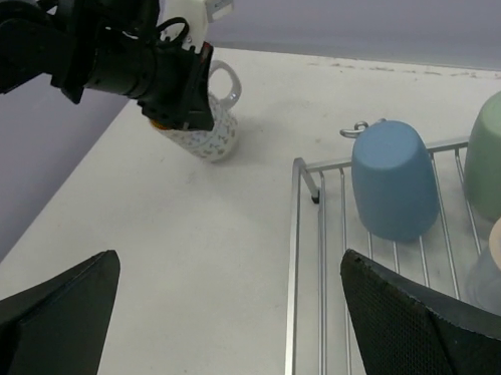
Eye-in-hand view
Gripper yanks the light blue cup sideways, camera view: which way does it go, right or left?
Left
Which side of the light blue cup do I put my fingers on to slide it farther from the gripper, right or left, in the camera view?
Left
If the robot shifts sideways to the camera's left, does it go toward or away from the dish rack @ 438,260?
Away from
